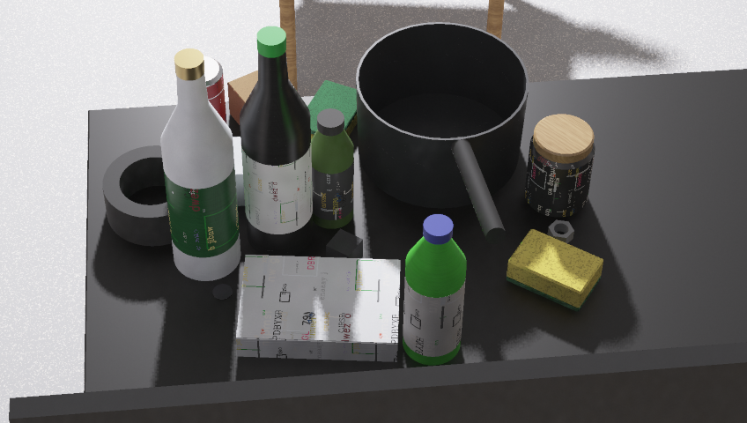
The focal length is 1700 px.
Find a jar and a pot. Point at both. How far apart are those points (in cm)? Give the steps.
Jar: pixel (559, 166), depth ≈ 190.8 cm
Pot: pixel (442, 102), depth ≈ 209.7 cm
Gap in the image plane ≈ 14.9 cm
Depth gap = 209.7 - 190.8 = 18.9 cm
Total distance = sqrt(gap in the image plane^2 + depth gap^2) = sqrt(14.9^2 + 18.9^2) = 24.1 cm
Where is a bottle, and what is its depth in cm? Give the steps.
Position in the image: (277, 155)
Opposite edges: (242, 141), (310, 140)
Size in pixels = sqrt((310 - 242)^2 + (141 - 140)^2) = 68 px
Physical size ≈ 7.3 cm
Distance from the camera = focal length * physical size / size in pixels = 1700 * 7.3 / 68 = 182.5 cm
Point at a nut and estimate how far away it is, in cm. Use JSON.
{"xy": [561, 227], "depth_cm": 195.5}
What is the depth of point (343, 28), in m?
3.449
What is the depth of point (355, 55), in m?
3.396
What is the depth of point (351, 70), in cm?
336.6
